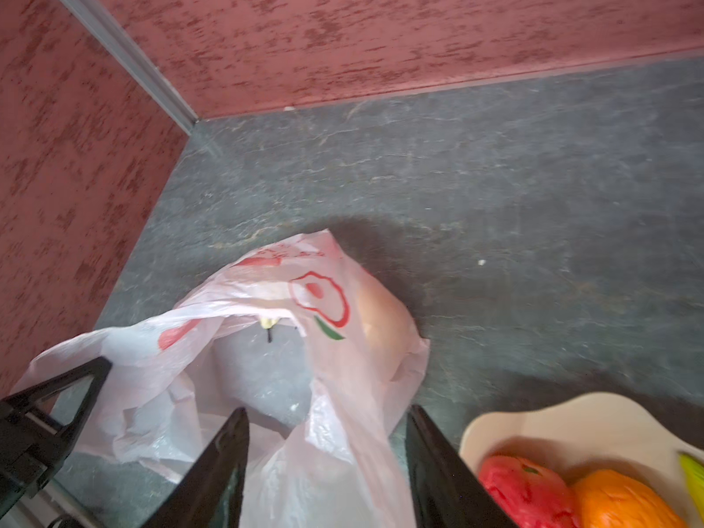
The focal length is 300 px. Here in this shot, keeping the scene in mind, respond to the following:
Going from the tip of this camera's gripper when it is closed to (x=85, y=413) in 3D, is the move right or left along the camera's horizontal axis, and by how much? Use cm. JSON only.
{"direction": "left", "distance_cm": 23.5}

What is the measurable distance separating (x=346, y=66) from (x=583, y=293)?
474 millimetres

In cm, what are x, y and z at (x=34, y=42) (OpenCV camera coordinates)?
(-54.1, -35.5, 44.2)

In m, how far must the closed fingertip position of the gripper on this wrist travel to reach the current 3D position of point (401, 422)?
0.270

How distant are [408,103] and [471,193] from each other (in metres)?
0.201

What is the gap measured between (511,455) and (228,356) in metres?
0.352

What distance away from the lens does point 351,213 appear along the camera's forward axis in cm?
45.5

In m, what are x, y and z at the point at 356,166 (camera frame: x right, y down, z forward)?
(0.004, -0.151, 0.488)

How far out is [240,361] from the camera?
0.415m

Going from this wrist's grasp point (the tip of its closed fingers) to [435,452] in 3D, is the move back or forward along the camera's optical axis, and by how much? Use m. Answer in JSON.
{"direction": "back", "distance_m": 0.019}

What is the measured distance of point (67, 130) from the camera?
0.497 metres

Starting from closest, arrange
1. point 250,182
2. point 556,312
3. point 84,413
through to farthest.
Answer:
point 84,413
point 556,312
point 250,182

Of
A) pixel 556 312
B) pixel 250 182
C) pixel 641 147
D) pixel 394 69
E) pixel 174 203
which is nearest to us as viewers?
pixel 556 312

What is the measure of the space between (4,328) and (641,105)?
3.213ft

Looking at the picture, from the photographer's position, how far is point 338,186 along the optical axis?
483 millimetres

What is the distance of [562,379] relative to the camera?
31.1 cm

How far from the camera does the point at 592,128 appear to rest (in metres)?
0.397

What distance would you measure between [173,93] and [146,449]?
70.1 cm

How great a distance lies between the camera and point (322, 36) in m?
0.481

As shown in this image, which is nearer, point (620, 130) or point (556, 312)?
point (556, 312)

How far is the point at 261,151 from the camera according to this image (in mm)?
576

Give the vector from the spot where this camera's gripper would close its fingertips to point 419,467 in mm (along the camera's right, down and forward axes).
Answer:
(29, 4, -10)

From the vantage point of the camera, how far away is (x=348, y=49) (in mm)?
491

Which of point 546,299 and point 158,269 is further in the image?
point 158,269

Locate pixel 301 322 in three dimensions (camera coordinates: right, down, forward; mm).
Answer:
(-34, 35, 190)

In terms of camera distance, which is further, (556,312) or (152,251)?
(152,251)

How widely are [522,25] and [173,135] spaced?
738mm
